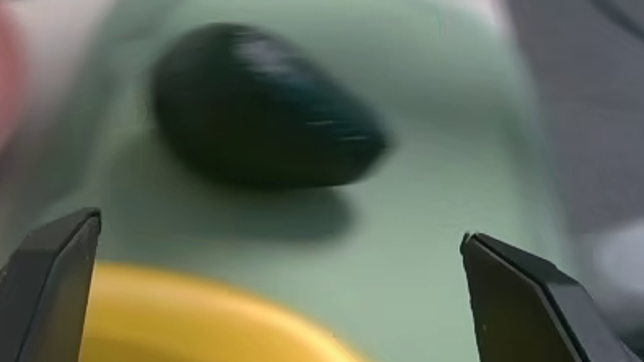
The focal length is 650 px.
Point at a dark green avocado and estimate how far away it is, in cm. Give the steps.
Pixel: (245, 108)
Edge pixels: (170, 49), (338, 185)
Size in pixels = √((338 - 170)² + (185 - 49)²) = 216 px
True size ≈ 8.1 cm
Distance = focal length × true size / size in pixels = 650 × 8.1 / 216 = 24.4 cm
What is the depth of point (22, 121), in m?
0.28
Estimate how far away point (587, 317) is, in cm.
9.2
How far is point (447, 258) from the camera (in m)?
0.25
